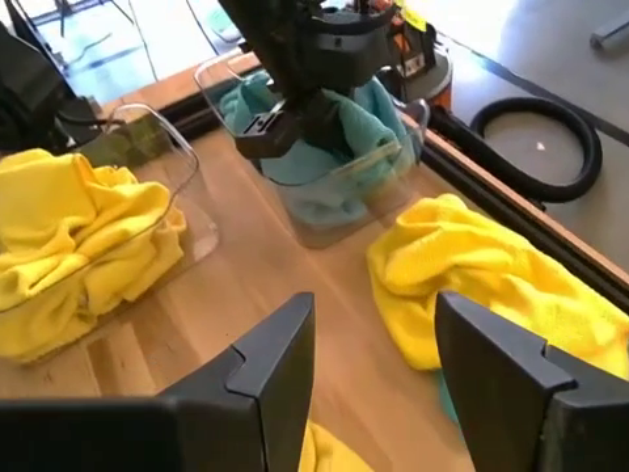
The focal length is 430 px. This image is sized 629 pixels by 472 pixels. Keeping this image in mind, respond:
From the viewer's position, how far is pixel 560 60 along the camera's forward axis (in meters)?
2.003

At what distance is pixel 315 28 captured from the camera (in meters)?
0.327

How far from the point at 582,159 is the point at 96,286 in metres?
1.735

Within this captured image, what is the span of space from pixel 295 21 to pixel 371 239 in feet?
0.719

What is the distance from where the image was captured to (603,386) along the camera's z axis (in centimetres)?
5.9

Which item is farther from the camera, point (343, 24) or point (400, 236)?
point (400, 236)

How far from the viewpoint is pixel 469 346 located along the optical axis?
0.082 metres

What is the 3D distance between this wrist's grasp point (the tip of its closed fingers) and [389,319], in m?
0.273

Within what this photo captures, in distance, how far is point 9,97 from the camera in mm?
440

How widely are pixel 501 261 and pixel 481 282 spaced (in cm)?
2.5

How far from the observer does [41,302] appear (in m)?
0.380

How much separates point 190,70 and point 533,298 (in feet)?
2.086

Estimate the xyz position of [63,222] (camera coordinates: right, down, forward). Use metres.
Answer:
(-0.227, -0.012, 0.398)

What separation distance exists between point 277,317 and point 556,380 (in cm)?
5.2

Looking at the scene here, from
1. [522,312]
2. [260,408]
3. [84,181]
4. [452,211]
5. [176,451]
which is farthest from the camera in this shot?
[84,181]

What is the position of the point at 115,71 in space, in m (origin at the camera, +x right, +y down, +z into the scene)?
(-1.173, -0.976, 2.582)

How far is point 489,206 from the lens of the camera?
43.8 cm

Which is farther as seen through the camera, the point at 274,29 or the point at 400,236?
the point at 400,236

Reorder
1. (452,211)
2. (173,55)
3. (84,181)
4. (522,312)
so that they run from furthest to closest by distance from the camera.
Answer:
(173,55), (84,181), (452,211), (522,312)

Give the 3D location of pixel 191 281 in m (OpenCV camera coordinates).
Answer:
(-0.126, 0.047, 0.450)

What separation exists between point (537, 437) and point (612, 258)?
1.555m

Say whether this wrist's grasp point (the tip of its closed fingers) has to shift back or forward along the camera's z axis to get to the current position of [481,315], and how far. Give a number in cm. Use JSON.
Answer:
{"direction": "back", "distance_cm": 2.1}

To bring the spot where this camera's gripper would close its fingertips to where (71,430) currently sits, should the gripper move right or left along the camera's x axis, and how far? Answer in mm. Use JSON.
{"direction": "left", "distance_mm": 37}

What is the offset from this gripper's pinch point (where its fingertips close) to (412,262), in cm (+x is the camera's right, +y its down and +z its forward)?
(6.6, 0.4, 24.9)

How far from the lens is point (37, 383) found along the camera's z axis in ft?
1.324

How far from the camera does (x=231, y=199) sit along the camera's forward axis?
515mm

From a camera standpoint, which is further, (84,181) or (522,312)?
(84,181)
